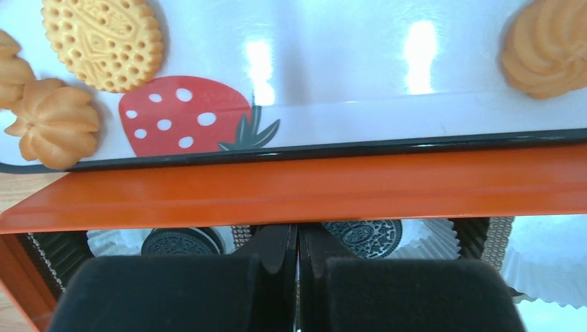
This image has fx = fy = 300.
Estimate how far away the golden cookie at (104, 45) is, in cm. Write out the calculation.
Physical span ≈ 5.0 cm
Opposite edges: (51, 45), (163, 45)
Apparent span = 163 - 51 = 112 px
Distance from the camera = focal length · physical span / apparent span = 300 · 5.0 / 112 = 13.4 cm
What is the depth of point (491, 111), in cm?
13.4
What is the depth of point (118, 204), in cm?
11.9
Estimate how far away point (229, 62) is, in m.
0.133
